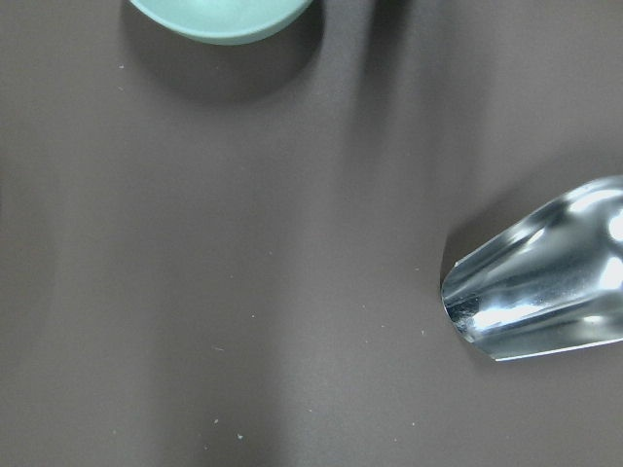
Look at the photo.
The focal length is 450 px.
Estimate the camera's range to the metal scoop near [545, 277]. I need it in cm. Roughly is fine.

about 29 cm

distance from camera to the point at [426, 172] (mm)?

about 299 mm

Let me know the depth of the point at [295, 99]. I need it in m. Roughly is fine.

about 0.30 m

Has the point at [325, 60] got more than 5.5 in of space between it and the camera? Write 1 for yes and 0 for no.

1

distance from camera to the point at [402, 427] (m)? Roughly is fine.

about 0.31 m

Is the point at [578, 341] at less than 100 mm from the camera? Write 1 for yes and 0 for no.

0

